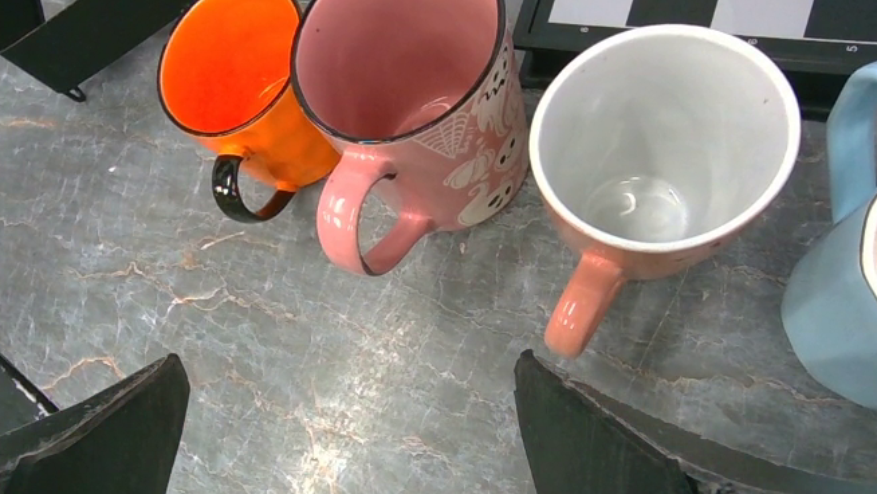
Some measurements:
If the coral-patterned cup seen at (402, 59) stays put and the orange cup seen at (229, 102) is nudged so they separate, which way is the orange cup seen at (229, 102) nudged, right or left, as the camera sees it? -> Left.
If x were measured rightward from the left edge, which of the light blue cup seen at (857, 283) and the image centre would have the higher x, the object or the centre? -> The object.
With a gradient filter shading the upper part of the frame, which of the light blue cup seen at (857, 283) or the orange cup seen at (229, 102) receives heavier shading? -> The orange cup.
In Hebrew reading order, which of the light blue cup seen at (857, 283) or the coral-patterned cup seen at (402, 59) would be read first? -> The light blue cup.
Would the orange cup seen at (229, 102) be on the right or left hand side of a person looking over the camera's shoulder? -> Left.
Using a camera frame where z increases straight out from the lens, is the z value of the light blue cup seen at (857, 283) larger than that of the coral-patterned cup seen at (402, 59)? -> No.
